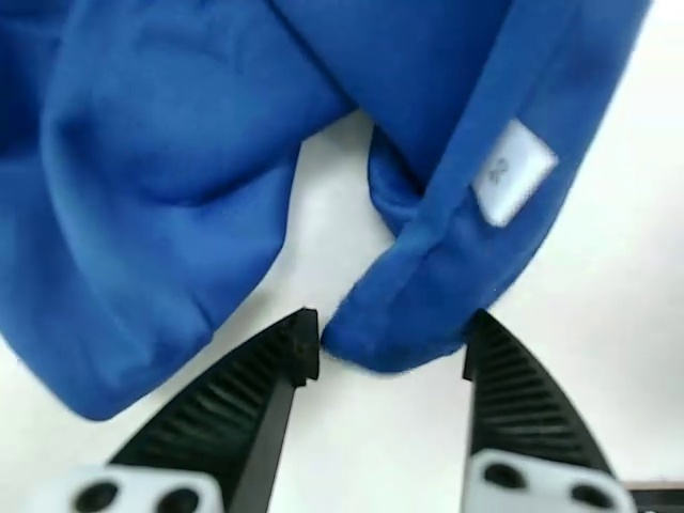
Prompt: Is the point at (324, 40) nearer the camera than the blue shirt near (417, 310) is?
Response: Yes.

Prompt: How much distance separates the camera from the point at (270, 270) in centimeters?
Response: 14.0 centimeters.

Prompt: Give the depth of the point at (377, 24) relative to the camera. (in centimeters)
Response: 9.4 centimeters.

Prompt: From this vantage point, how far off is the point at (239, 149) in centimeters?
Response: 10.8 centimeters.

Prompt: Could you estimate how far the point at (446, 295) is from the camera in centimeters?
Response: 12.5 centimeters.

